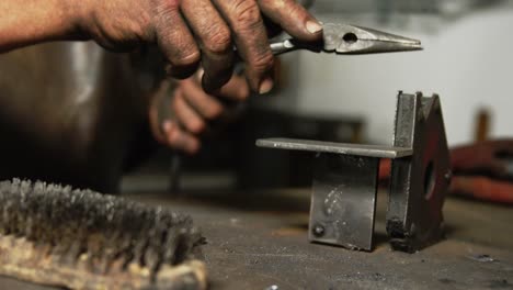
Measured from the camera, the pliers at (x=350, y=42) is 0.606 m away.
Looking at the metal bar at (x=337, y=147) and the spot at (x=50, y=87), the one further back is the spot at (x=50, y=87).
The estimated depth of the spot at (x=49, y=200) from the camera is 0.515 m.
